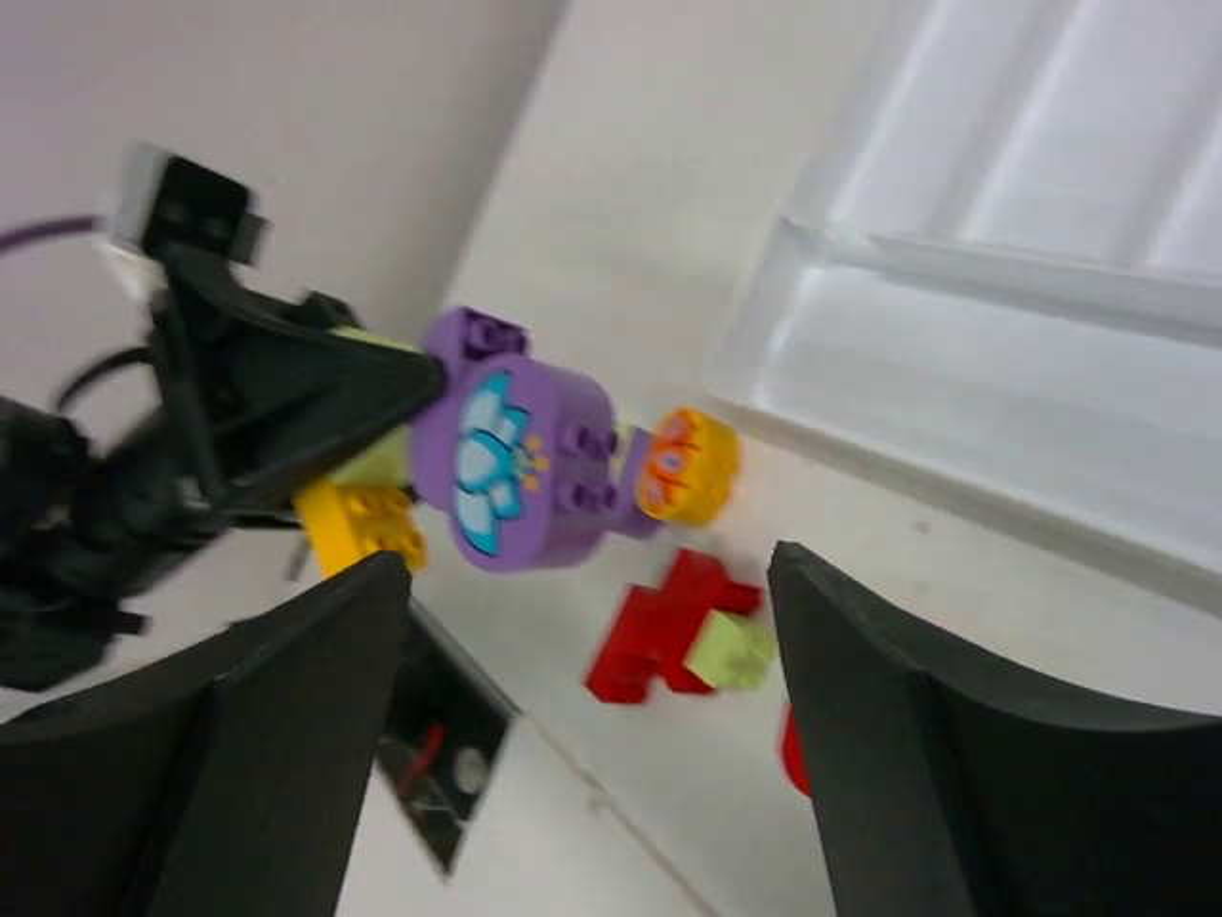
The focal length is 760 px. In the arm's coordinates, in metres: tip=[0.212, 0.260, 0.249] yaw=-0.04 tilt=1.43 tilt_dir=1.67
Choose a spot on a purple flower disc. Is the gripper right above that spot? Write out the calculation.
Purple flower disc: at (512, 465)
Spot straight below the gripper: (1021, 703)
Error right in the picture: about -0.050 m
Error up in the picture: about 0.047 m
Picture right, in the arm's axes = (cos(yaw), sin(yaw)) = (cos(-0.04), sin(-0.04)) = (0.999, -0.040)
Picture up, in the arm's axes = (-sin(yaw), cos(yaw)) = (0.040, 0.999)
Move = error right * picture right + error up * picture up = -0.050 * (0.999, -0.040) + 0.047 * (0.040, 0.999) = (-0.048, 0.049) m
Goal = tip + move = (0.212, 0.260) + (-0.048, 0.049) = (0.164, 0.309) m
Distance to move = sqrt((-0.048)^2 + 0.049^2) = 0.069 m
Lined up (within 0.02 m)? 0.069 >= 0.02, so no
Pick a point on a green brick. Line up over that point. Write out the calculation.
Green brick: at (732, 656)
Spot straight below the gripper: (1021, 703)
Error right in the picture: about -0.114 m
Error up in the picture: about 0.035 m
Picture right, in the arm's axes = (cos(yaw), sin(yaw)) = (cos(-0.04), sin(-0.04)) = (0.999, -0.040)
Picture up, in the arm's axes = (-sin(yaw), cos(yaw)) = (0.040, 0.999)
Move = error right * picture right + error up * picture up = -0.114 * (0.999, -0.040) + 0.035 * (0.040, 0.999) = (-0.112, 0.040) m
Goal = tip + move = (0.212, 0.260) + (-0.112, 0.040) = (0.100, 0.300) m
Distance to move = sqrt((-0.112)^2 + 0.040^2) = 0.119 m
Already lined up (within 0.02 m)? 0.119 >= 0.02, so no
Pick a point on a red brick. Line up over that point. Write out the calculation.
Red brick: at (665, 621)
Spot straight below the gripper: (1021, 703)
Error right in the picture: about -0.147 m
Error up in the picture: about 0.058 m
Picture right, in the arm's axes = (cos(yaw), sin(yaw)) = (cos(-0.04), sin(-0.04)) = (0.999, -0.040)
Picture up, in the arm's axes = (-sin(yaw), cos(yaw)) = (0.040, 0.999)
Move = error right * picture right + error up * picture up = -0.147 * (0.999, -0.040) + 0.058 * (0.040, 0.999) = (-0.145, 0.064) m
Goal = tip + move = (0.212, 0.260) + (-0.145, 0.064) = (0.067, 0.324) m
Distance to move = sqrt((-0.145)^2 + 0.064^2) = 0.158 m
Already lined up (within 0.02 m)? 0.158 >= 0.02, so no
